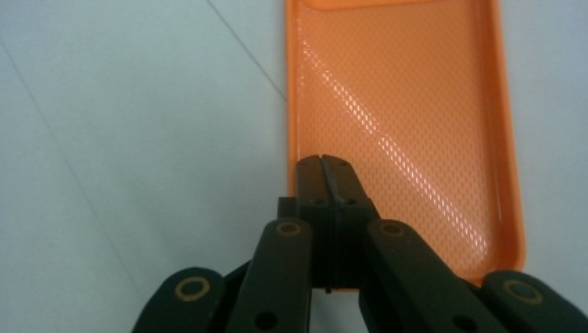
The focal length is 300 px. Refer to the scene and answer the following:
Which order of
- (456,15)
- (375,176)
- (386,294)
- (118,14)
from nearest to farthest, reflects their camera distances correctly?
(386,294) → (375,176) → (456,15) → (118,14)

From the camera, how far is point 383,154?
0.094 m

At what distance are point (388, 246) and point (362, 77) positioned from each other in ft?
0.224

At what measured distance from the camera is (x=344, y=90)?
99mm

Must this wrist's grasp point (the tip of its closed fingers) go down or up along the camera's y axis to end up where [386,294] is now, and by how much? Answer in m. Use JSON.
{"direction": "down", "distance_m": 0.020}

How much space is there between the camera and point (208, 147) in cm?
12.4

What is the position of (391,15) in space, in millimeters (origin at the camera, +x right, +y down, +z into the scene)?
(39, -60, 120)

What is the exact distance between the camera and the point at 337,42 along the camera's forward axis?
0.122 meters

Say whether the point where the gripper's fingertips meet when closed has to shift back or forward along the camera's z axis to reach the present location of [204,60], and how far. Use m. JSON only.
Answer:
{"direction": "forward", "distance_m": 0.018}

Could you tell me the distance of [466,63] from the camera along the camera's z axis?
11.4 cm

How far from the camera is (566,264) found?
0.329 feet

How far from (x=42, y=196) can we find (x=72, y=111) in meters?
0.039

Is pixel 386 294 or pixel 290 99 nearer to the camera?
pixel 386 294

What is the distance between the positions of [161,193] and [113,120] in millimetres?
41

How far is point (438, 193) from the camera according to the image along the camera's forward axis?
9.1cm

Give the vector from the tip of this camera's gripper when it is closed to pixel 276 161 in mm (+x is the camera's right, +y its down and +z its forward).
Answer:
(-15, -8, 7)

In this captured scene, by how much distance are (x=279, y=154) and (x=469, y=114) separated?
0.073 metres

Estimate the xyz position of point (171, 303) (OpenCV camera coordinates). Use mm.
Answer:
(-21, 24, 52)

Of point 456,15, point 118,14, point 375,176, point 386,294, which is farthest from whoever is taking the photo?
point 118,14

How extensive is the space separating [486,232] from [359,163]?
0.042m

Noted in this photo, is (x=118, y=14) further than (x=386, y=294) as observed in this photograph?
Yes

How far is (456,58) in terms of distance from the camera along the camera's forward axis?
115mm

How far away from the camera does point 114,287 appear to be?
0.120 meters

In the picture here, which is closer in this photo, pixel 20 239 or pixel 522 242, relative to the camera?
pixel 522 242

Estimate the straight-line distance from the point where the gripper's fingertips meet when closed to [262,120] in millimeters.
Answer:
34

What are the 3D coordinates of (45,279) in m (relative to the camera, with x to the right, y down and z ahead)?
(-0.103, 0.047, 0.124)

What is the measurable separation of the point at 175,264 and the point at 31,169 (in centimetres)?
8.1
